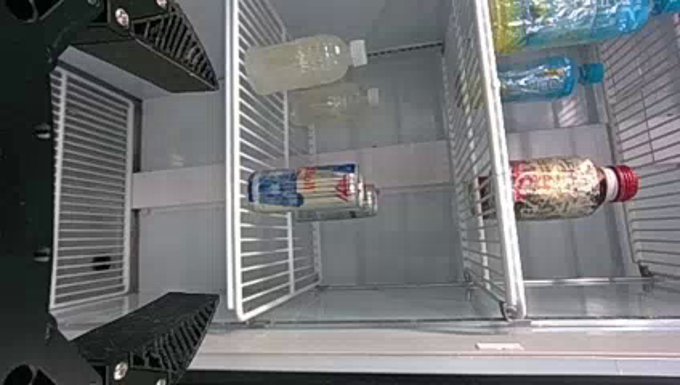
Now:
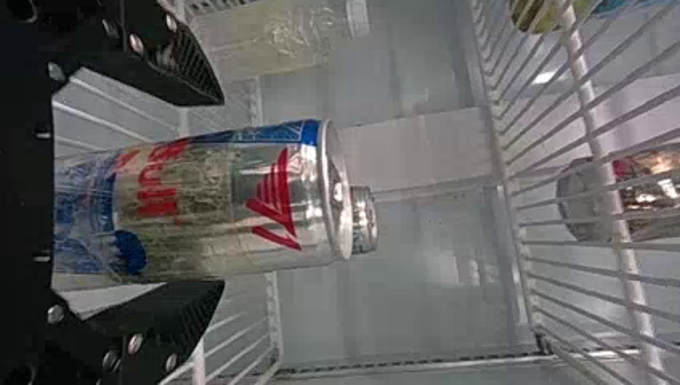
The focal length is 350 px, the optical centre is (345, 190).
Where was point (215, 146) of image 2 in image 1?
[324, 171]
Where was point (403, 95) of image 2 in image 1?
[401, 129]
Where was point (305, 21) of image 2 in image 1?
[345, 99]
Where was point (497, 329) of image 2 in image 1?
[447, 271]
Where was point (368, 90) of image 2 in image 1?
[380, 125]
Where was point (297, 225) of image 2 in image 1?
[346, 194]
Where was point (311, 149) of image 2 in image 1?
[351, 174]
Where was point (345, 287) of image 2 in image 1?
[360, 243]
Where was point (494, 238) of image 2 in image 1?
[450, 218]
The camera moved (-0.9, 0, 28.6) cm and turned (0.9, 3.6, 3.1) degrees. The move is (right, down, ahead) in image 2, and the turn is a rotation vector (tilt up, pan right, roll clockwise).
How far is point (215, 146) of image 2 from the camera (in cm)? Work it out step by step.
Match in image 1: (324, 171)
Lens distortion: small
Without the rotation = (324, 171) rotated by (-0.9, -3.6, -3.1) degrees = (301, 178)
Disparity in x = 301 - 215 = 86 px
Pixels from centre = 301 - 345 = -44 px
Depth = (focal length · move right - pixels from centre · move ahead) / disparity = (350 · (-0.9) - (-44) · 28.6) / 86 = (-315 - (-1258.4)) / 86 = 943.4 / 86 = 11.0 cm
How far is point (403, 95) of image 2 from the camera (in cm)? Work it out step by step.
Match in image 1: (401, 129)
Lens distortion: small
Without the rotation = (401, 129) rotated by (-0.9, -3.6, -3.1) degrees = (375, 133)
Disparity in y = 133 - 95 = 38 px
Pixels from centre = 133 - 190 = -57 px
Depth = (focal length · move down - pixels from centre · move ahead) / disparity = (350 · 0 - (-57) · 28.6) / 38 = (0 - (-1630.2)) / 38 = 1630.2 / 38 = 42.9 cm
